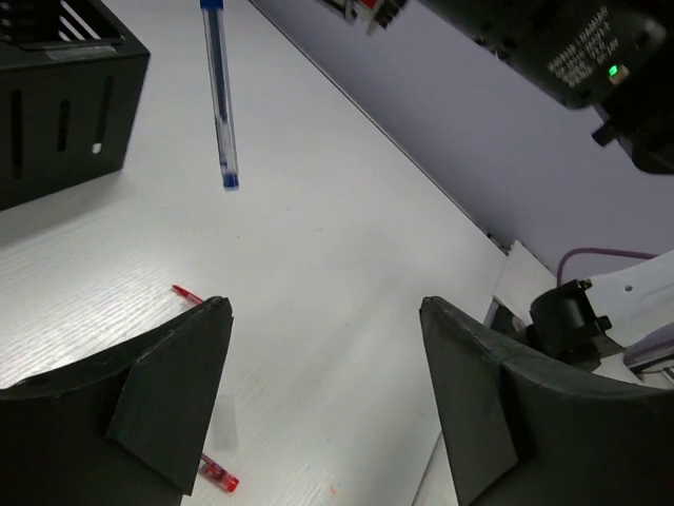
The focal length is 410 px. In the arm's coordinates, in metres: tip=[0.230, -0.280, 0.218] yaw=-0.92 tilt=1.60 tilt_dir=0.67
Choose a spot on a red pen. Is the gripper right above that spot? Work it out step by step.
Red pen: pixel (212, 469)
Spot straight below the gripper: (183, 453)
Error right in the image ~ 0.021 m
Error up in the image ~ -0.009 m
Image right, in the arm's axes = (cos(yaw), sin(yaw)) = (cos(-0.92), sin(-0.92)) = (0.606, -0.796)
Image up, in the arm's axes = (-sin(yaw), cos(yaw)) = (0.796, 0.606)
Move = error right * image right + error up * image up = 0.021 * (0.606, -0.796) + (-0.009) * (0.796, 0.606) = (0.006, -0.022) m
Goal = tip + move = (0.230, -0.280) + (0.006, -0.022) = (0.236, -0.302) m
Length of the move = sqrt(0.006**2 + (-0.022)**2) = 0.023 m
Lined up (within 0.02 m)? 0.023 >= 0.02, so no
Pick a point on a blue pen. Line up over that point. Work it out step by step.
Blue pen: pixel (216, 16)
Spot straight below the gripper: (183, 453)
Error right in the image ~ -0.071 m (measured parallel to the ground, though from here the point appears right of the landing spot)
Error up in the image ~ 0.118 m
Image right, in the arm's axes = (cos(yaw), sin(yaw)) = (cos(-0.92), sin(-0.92)) = (0.606, -0.796)
Image up, in the arm's axes = (-sin(yaw), cos(yaw)) = (0.796, 0.606)
Move = error right * image right + error up * image up = -0.071 * (0.606, -0.796) + 0.118 * (0.796, 0.606) = (0.051, 0.128) m
Goal = tip + move = (0.230, -0.280) + (0.051, 0.128) = (0.281, -0.152) m
Length of the move = sqrt(0.051**2 + 0.128**2) = 0.138 m
Lined up to begin with (within 0.02 m)? 0.138 >= 0.02, so no
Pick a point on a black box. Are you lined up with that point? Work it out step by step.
Black box: pixel (71, 83)
Spot straight below the gripper: (183, 453)
Error right in the image ~ -0.147 m
Error up in the image ~ 0.176 m
Image right, in the arm's axes = (cos(yaw), sin(yaw)) = (cos(-0.92), sin(-0.92)) = (0.606, -0.796)
Image up, in the arm's axes = (-sin(yaw), cos(yaw)) = (0.796, 0.606)
Move = error right * image right + error up * image up = -0.147 * (0.606, -0.796) + 0.176 * (0.796, 0.606) = (0.051, 0.224) m
Goal = tip + move = (0.230, -0.280) + (0.051, 0.224) = (0.281, -0.056) m
Length of the move = sqrt(0.051**2 + 0.224**2) = 0.230 m
Lined up (within 0.02 m)? 0.230 >= 0.02, so no
